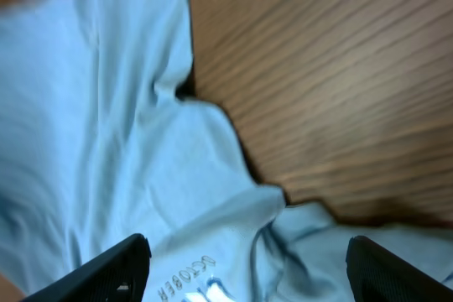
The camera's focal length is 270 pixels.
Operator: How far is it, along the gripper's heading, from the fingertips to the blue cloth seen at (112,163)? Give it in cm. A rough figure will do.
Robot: 20 centimetres from the fingertips.
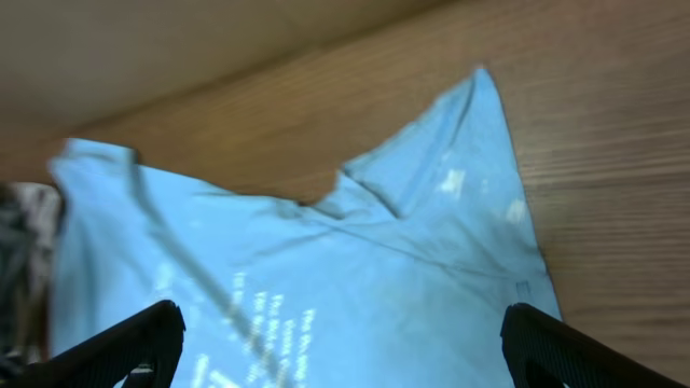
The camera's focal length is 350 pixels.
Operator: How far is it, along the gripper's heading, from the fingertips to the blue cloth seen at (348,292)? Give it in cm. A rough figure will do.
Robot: 19 centimetres from the fingertips.
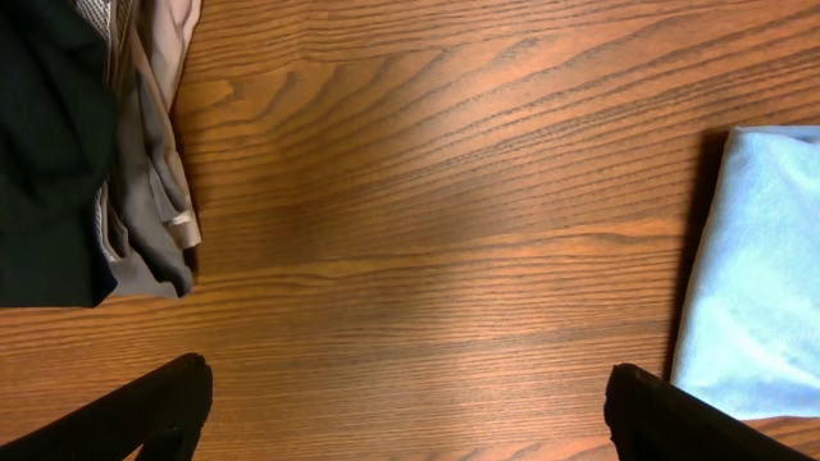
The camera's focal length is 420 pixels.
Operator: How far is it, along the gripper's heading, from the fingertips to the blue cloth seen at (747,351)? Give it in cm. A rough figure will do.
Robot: 15 centimetres from the fingertips.
